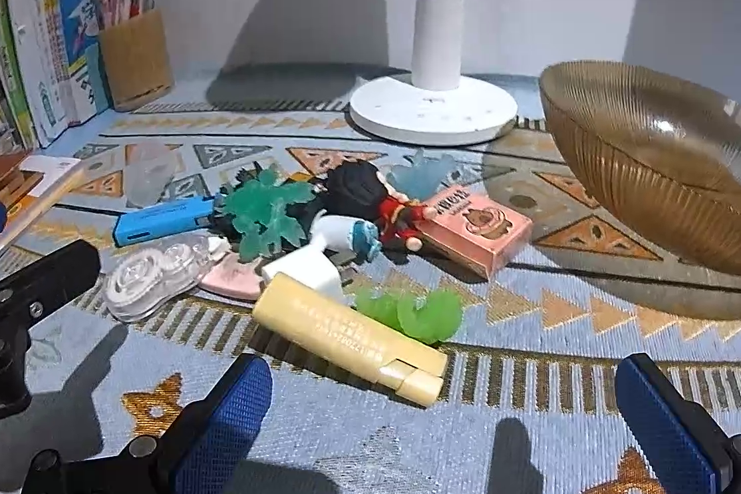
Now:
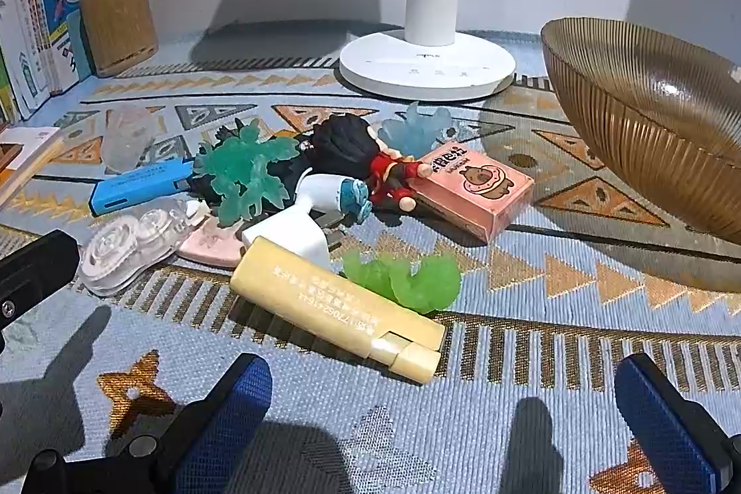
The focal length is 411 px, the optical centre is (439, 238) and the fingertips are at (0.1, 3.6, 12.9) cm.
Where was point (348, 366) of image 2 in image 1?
[358, 390]
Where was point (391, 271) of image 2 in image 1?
[398, 305]
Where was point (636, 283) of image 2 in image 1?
[628, 315]
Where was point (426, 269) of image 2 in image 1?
[431, 303]
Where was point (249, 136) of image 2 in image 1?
[267, 179]
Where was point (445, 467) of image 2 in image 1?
[446, 481]
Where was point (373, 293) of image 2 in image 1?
[382, 325]
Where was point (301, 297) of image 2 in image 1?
[316, 327]
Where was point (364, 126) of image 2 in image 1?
[374, 171]
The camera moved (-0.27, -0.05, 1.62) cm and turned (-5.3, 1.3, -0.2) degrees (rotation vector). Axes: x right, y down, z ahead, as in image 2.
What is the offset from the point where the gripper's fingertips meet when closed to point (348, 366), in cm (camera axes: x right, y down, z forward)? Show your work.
Same point in image 1: (358, 390)
Lens distortion: too large to triangulate
Estimated depth: about 14.7 cm
Right of the camera: about -3.4 cm
Down from the camera: about 4.8 cm
Offset = (right, down, depth) - fingertips = (-3.4, 4.8, 14.7) - (0.1, 3.6, 12.9) = (-3.5, 1.2, 1.8) cm
Between the fingers? maybe
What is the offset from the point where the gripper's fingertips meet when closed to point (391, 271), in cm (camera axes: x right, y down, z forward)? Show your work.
Same point in image 1: (398, 305)
Lens distortion: small
Without the rotation = (398, 305) rotated by (5.3, -1.3, 0.2) degrees = (389, 266)
Parallax in y = 266 - 271 = -5 px, too small to triangulate
Estimated depth: about 15.5 cm
Right of the camera = (x - centre x) * depth / focal length = (391 - 439) * 15.5 / 411 = -1.8 cm
Down from the camera = (y - centre y) * depth / focal length = (271 - 238) * 15.5 / 411 = 1.2 cm
Offset = (right, down, depth) - fingertips = (-1.8, 1.2, 15.5) - (0.1, 3.6, 12.9) = (-1.9, -2.4, 2.6) cm
Between the fingers? no
